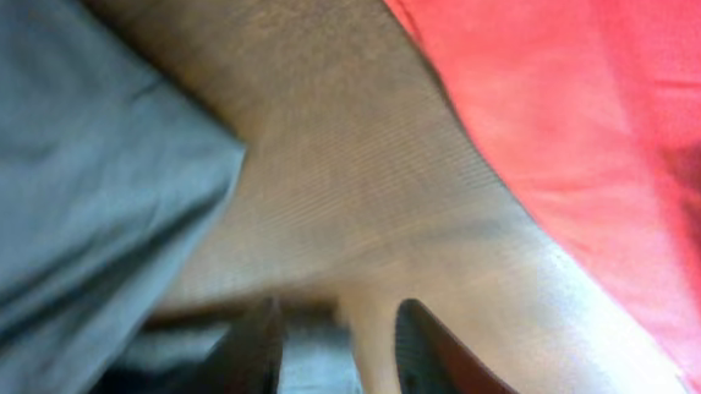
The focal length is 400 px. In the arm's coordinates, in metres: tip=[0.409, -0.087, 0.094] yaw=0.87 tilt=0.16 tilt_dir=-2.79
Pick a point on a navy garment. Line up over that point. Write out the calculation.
Navy garment: pixel (94, 163)
Where the gripper would land: (368, 176)
Gap right in the picture ≈ -0.145 m
Gap up in the picture ≈ -0.002 m
Picture right, in the arm's axes = (cos(yaw), sin(yaw)) = (cos(0.87), sin(0.87)) = (0.645, 0.764)
Picture up, in the arm's axes = (-sin(yaw), cos(yaw)) = (-0.764, 0.645)
Move = gap right · picture right + gap up · picture up = -0.145 · (0.645, 0.764) + (-0.002) · (-0.764, 0.645) = (-0.092, -0.112) m
Target = tip + move = (0.409, -0.087) + (-0.092, -0.112) = (0.317, -0.199) m
Distance to move = √((-0.092)² + (-0.112)²) = 0.145 m
Lined up before the move (within 0.02 m)? 0.145 ≥ 0.02, so no
